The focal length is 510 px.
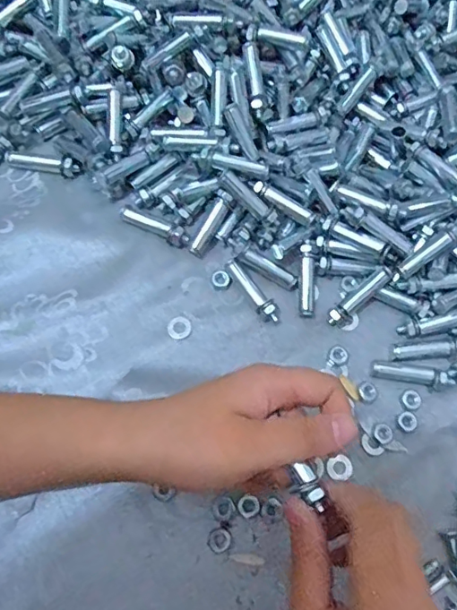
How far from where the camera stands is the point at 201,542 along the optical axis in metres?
0.317

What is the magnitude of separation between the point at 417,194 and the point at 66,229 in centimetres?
25.8

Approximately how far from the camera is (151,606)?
1.009 feet

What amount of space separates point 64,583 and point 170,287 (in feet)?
0.634

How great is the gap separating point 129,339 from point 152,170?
0.426ft

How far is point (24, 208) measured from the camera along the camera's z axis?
1.263 feet

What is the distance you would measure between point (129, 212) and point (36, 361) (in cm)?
12.3

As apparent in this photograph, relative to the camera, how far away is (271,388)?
0.257 m

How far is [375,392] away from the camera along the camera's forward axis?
34.7cm

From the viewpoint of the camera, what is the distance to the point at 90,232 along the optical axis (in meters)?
0.382

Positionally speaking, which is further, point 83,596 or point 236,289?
point 236,289

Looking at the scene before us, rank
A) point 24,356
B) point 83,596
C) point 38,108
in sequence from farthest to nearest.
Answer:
point 38,108 → point 24,356 → point 83,596

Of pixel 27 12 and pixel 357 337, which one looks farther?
pixel 27 12

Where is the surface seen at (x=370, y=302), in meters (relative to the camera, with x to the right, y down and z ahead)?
(0.103, -0.002, 0.367)

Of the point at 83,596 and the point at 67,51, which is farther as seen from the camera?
the point at 67,51

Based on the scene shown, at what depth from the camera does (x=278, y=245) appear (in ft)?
1.184

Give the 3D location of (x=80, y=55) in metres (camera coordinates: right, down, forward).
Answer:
(-0.113, -0.191, 0.393)

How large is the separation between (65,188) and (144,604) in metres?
0.286

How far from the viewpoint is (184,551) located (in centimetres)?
31.6

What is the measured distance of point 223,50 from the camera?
39.3 centimetres

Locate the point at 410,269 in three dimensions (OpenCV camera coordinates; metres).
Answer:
(0.128, -0.025, 0.353)

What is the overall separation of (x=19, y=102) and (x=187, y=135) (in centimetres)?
13.0

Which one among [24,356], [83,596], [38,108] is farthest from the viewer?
[38,108]
